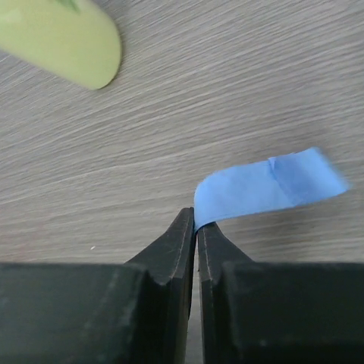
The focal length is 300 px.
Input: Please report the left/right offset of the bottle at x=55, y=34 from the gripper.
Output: 9.6 cm left.
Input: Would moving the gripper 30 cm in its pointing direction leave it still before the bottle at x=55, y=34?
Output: No.
